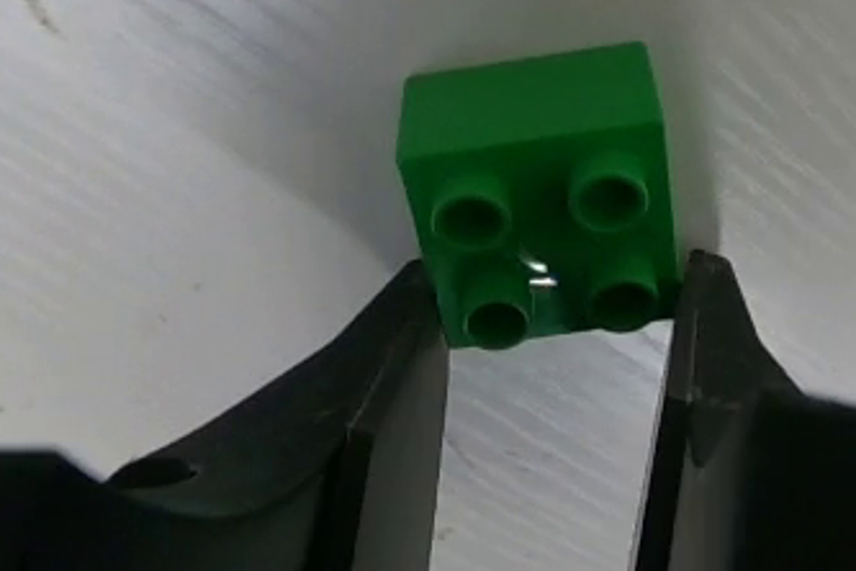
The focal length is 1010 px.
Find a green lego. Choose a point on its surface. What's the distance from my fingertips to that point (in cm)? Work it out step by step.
Where the fingertips would meet: pixel (498, 292), depth ≈ 14.9 cm
Green lego: pixel (530, 158), depth ≈ 11.9 cm
Forward = object depth - fingertip depth = 11.9 - 14.9 = -3.0 cm
Right of the fingertips ≈ 0.5 cm
Down from the fingertips ≈ -1.9 cm
Total distance = √(forward² + right² + down²) = √((-3.0)² + 0.5² + (-1.9)²) = 3.6 cm
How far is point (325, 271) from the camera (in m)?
0.148
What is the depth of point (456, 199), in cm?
11.8
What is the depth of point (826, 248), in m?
0.150
